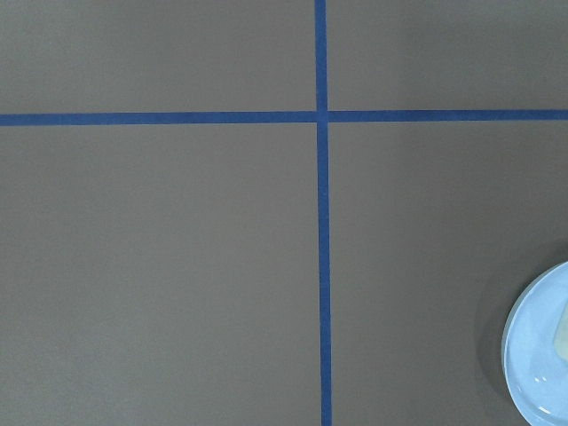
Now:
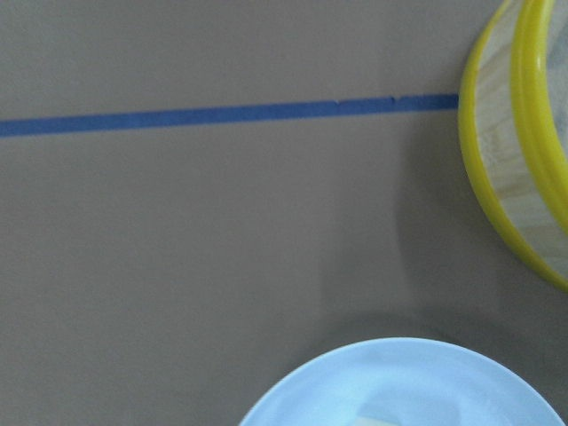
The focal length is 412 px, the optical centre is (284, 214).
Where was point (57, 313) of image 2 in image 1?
[395, 227]
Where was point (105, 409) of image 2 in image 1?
[422, 284]
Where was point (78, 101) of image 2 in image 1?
[411, 91]
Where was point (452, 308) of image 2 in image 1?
out of view
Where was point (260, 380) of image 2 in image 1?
[512, 270]
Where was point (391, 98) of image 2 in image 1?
out of view
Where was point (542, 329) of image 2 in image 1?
out of view
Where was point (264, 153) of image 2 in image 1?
[526, 134]
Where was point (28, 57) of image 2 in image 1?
[378, 57]
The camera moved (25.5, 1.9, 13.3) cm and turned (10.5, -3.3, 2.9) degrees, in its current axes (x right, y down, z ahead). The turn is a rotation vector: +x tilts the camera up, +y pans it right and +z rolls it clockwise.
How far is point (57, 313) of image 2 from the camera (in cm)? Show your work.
Same point in image 1: (395, 227)
Lens distortion: small
With the camera's turn undone = (395, 227) rotated by (-10.5, 3.3, -2.9) degrees = (426, 298)
Shift in x = 426 - 57 = 369 px
Pixels from centre = 426 - 284 = 142 px
Depth = (focal length * move right - pixels from centre * move ahead) / shift = (412 * 25.5 - 142 * 13.3) / 369 = (10506 - 1888.6) / 369 = 8617.4 / 369 = 23.4 cm
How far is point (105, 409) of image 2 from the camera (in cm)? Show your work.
Same point in image 1: (422, 284)
Lens distortion: small
With the camera's turn undone = (422, 284) rotated by (-10.5, 3.3, -2.9) degrees = (462, 359)
Shift in x = 462 - 105 = 357 px
Pixels from centre = 462 - 284 = 178 px
Depth = (focal length * move right - pixels from centre * move ahead) / shift = (412 * 25.5 - 178 * 13.3) / 357 = (10506 - 2367.4) / 357 = 8138.6 / 357 = 22.8 cm
